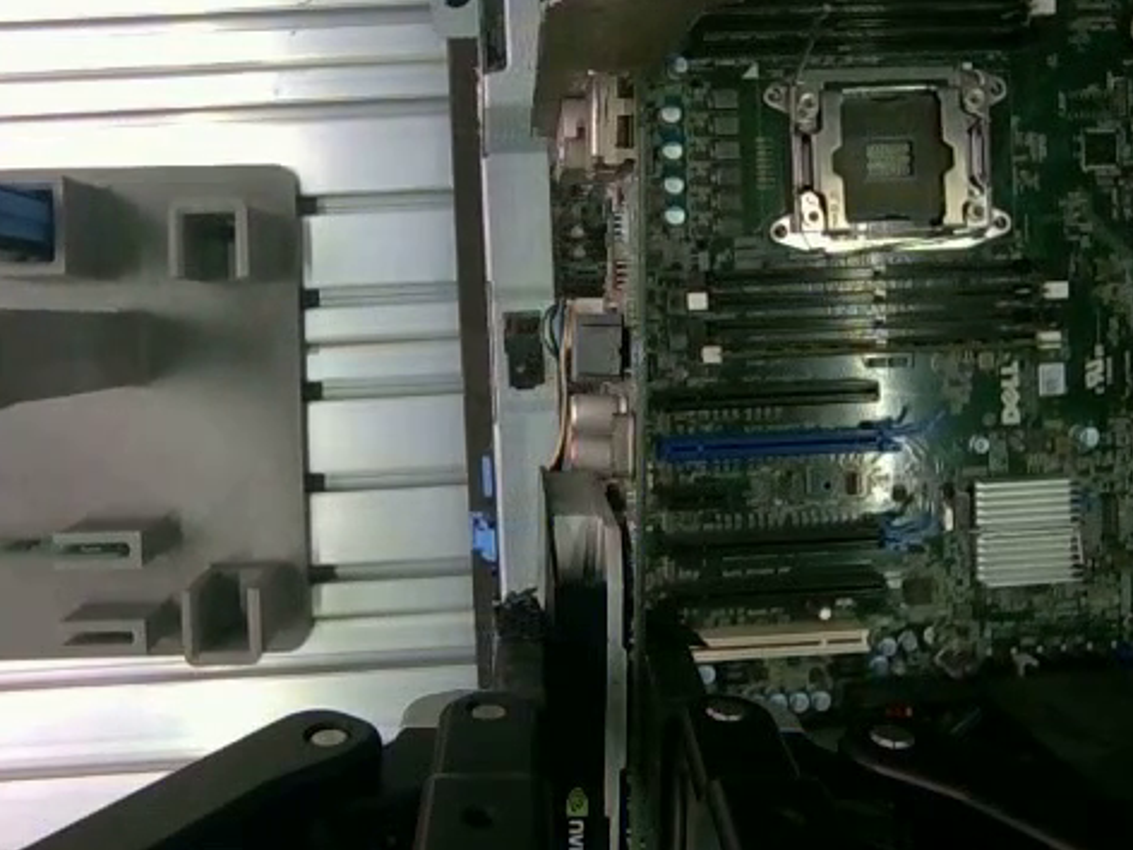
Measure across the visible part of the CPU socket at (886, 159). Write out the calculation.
True span ≈ 8.1 cm
Opposite edges: (793, 163), (987, 155)
Span in pixels = √((987 − 793)² + (163 − 155)²) = 194 px
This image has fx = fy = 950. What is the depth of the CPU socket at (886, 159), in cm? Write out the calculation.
Depth = focal length × true span / span in pixels = 950 × 8.1 / 194 = 39.7 cm
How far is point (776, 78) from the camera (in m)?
0.388
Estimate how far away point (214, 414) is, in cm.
40.2
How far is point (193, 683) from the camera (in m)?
0.411
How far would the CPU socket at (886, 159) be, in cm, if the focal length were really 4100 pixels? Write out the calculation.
Depth = focal length × true span / span in pixels = 4100 × 8.1 / 194 = 171.2 cm
